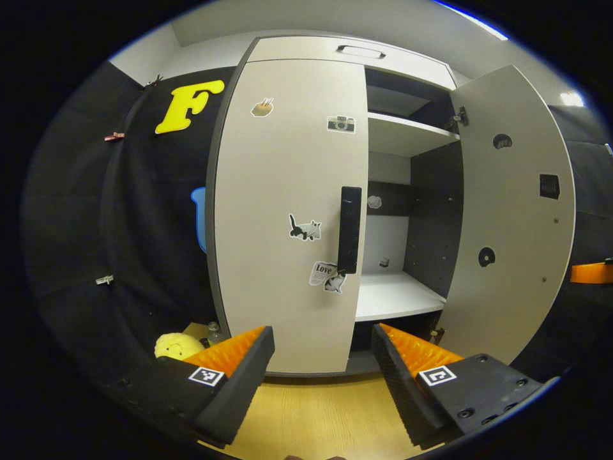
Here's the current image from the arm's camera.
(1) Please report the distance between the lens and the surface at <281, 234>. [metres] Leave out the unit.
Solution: 0.331
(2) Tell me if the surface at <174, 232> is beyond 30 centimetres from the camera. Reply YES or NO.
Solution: YES
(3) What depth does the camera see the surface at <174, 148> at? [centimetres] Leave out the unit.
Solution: 62.9
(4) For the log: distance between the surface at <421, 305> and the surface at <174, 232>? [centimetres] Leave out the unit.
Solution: 85.6
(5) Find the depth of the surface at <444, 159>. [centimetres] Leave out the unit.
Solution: 40.4
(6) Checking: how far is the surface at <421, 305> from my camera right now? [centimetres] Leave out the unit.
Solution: 40.0
